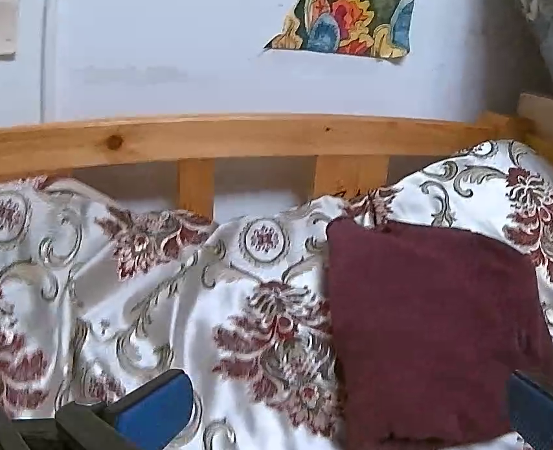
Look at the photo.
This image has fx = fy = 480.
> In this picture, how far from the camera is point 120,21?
57.6cm.
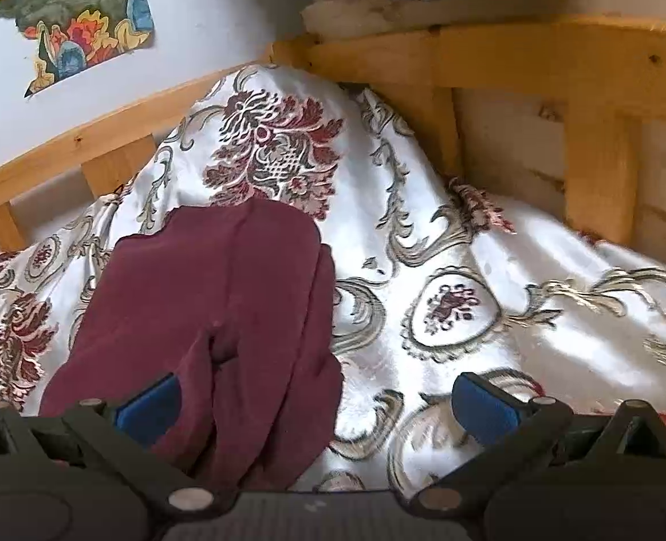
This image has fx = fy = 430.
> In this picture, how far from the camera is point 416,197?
32.8cm.
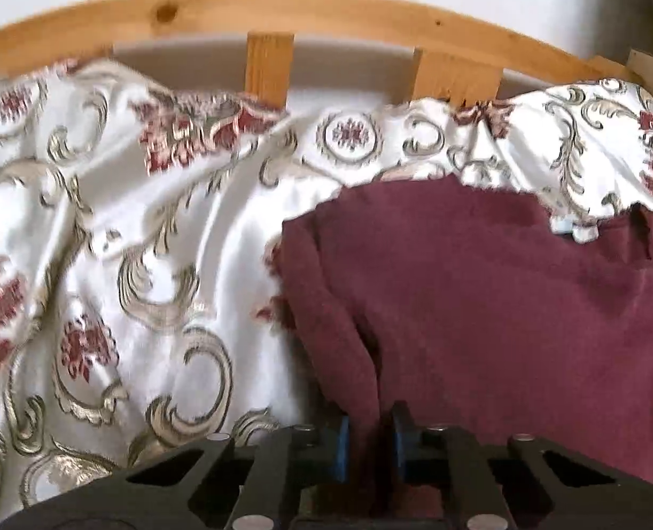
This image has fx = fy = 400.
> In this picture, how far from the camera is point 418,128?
38.0cm.
